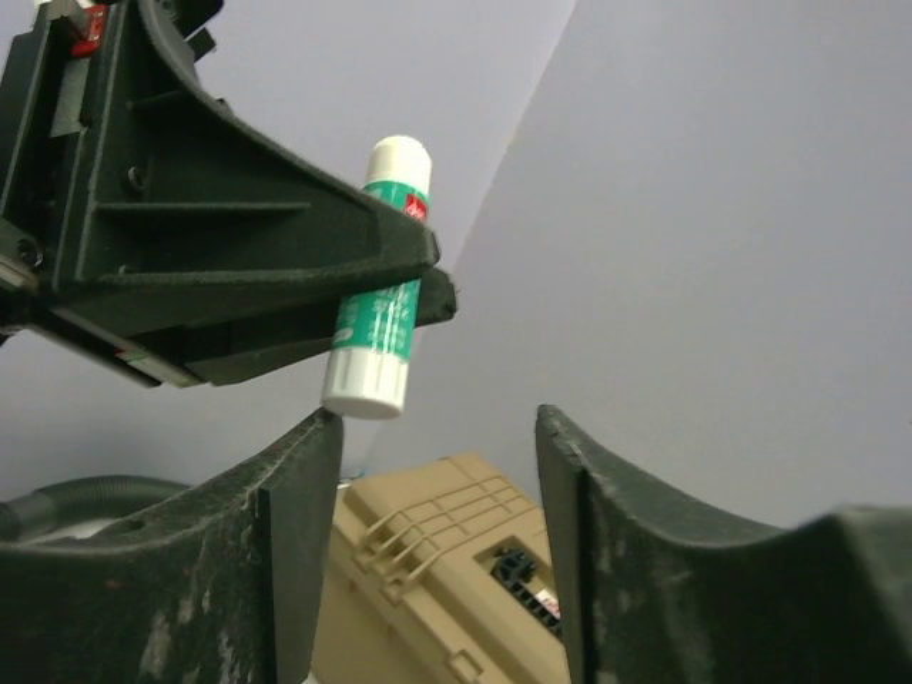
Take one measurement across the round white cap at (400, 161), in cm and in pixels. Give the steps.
Real size ≈ 1.6 cm
Endpoints: (371, 156), (430, 168)
Size in the image = sqrt((430 - 371)^2 + (168 - 156)^2) = 60 px
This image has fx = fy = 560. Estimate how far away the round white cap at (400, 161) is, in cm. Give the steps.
Depth = focal length * real size / size in the image = 560 * 1.6 / 60 = 14.9 cm
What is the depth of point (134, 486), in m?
0.627
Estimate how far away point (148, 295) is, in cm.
12.4
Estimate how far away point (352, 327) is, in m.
0.130
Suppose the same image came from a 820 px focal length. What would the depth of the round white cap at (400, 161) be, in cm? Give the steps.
Depth = focal length * real size / size in the image = 820 * 1.6 / 60 = 21.9 cm
